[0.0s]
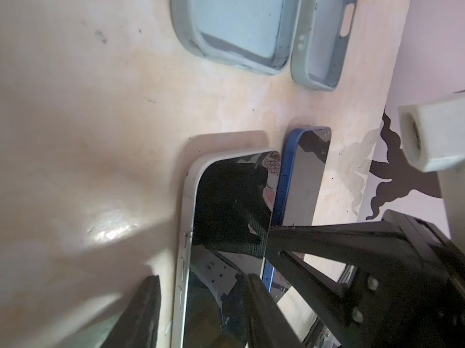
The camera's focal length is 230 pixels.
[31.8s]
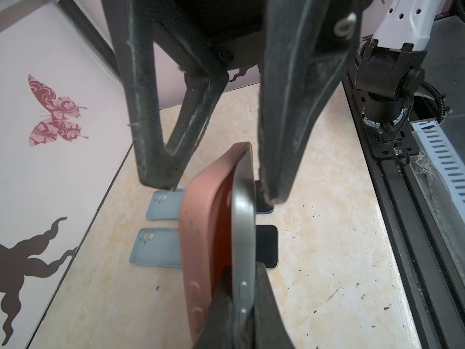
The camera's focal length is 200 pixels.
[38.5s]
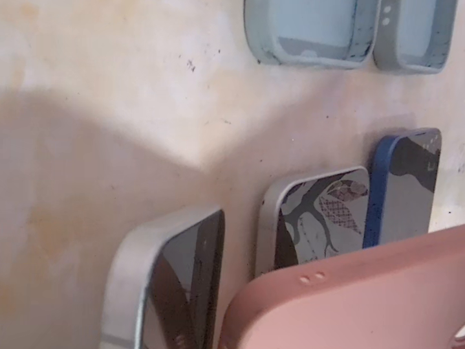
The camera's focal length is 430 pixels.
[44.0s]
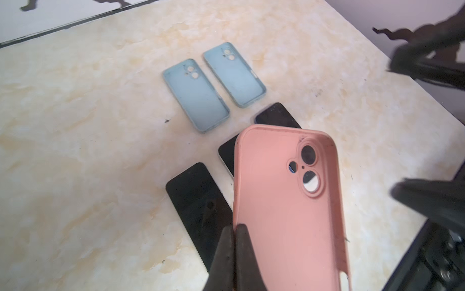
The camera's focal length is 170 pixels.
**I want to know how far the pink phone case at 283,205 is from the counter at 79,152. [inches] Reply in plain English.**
Taking depth into account, the pink phone case at 283,205 and the counter at 79,152 are 12.9 inches apart.

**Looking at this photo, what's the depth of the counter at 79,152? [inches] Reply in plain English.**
The distance between the lens and the counter at 79,152 is 10.8 inches.

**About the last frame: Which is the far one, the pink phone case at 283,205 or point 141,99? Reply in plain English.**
Checking the pink phone case at 283,205 against point 141,99, the farther from the camera turns out to be point 141,99.

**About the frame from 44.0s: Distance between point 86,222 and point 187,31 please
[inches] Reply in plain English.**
The vector from point 86,222 to point 187,31 has a length of 15.6 inches.

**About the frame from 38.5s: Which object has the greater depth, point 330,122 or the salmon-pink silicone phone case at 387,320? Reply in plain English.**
Of the pair point 330,122 and the salmon-pink silicone phone case at 387,320, the one farther out is point 330,122.

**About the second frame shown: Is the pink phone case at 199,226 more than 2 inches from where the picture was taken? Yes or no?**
yes

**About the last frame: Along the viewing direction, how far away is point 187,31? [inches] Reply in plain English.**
From where the picture was taken, point 187,31 is about 15.3 inches away.

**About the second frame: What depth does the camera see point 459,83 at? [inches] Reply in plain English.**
The range from the camera to point 459,83 is 14.3 inches.

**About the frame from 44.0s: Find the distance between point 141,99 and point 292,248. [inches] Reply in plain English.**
A straight line from point 141,99 to point 292,248 would be 13.0 inches long.

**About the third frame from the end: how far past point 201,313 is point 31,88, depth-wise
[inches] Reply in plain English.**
The depth gap between point 201,313 and the farther point 31,88 is 17.8 inches.

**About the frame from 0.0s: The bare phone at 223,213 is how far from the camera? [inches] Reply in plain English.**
Measured from the camera, the bare phone at 223,213 is 4.4 inches away.

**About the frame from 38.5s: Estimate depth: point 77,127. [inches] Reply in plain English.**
The range from the camera to point 77,127 is 3.9 inches.

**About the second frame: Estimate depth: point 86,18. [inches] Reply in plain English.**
In camera coordinates, point 86,18 has a depth of 24.2 inches.

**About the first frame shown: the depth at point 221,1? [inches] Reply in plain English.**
In camera coordinates, point 221,1 has a depth of 3.3 inches.

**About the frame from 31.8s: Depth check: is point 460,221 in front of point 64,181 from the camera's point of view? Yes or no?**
yes

